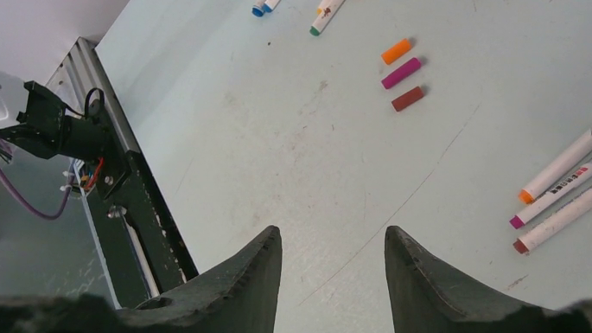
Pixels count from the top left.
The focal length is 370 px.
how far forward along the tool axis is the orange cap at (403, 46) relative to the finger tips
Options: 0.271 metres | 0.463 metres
0.271 metres
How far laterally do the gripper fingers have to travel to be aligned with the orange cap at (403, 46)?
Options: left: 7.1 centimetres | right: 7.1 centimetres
right: 7.1 centimetres
